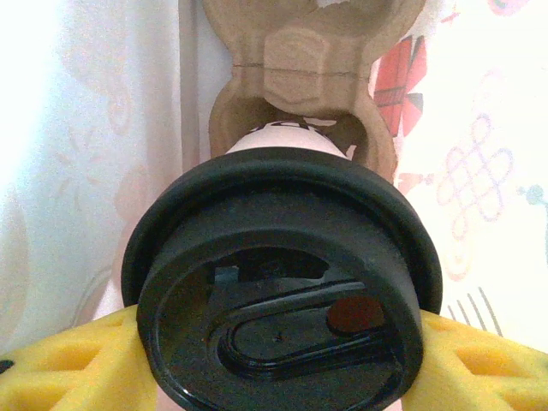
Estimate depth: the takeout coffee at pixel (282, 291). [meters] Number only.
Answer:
0.071
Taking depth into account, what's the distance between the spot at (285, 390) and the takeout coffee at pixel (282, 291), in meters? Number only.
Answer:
0.028
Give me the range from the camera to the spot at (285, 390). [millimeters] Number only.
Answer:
80
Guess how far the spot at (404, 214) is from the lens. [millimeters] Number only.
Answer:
75
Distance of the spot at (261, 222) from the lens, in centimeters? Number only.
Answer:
6.3
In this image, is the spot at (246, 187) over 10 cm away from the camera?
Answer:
No.
